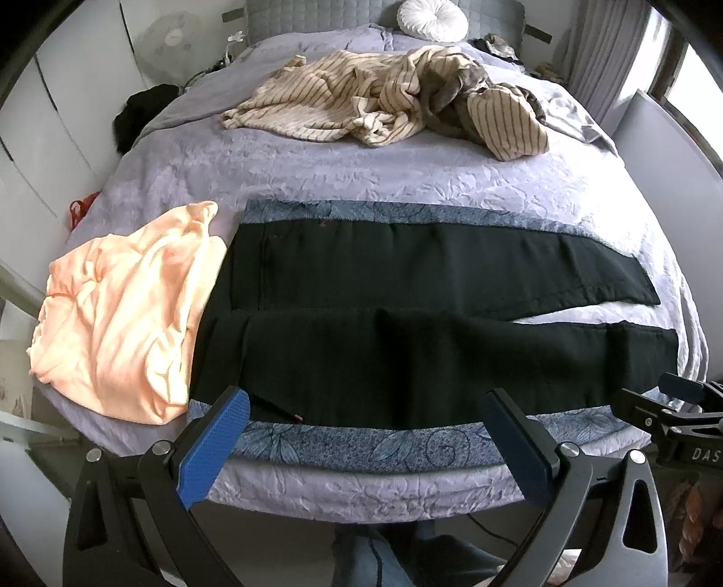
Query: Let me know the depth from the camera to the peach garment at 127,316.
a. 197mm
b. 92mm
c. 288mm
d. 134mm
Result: c. 288mm
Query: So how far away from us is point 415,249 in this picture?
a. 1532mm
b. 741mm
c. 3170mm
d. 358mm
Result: d. 358mm
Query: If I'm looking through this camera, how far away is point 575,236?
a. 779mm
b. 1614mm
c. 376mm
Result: c. 376mm
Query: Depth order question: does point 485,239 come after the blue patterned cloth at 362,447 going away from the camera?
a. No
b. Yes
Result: b. Yes
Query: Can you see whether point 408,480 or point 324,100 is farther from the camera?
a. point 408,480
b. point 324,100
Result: b. point 324,100
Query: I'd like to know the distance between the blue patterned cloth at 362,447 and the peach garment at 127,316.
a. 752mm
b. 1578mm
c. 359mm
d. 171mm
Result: c. 359mm
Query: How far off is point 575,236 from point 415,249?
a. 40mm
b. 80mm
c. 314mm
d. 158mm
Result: c. 314mm
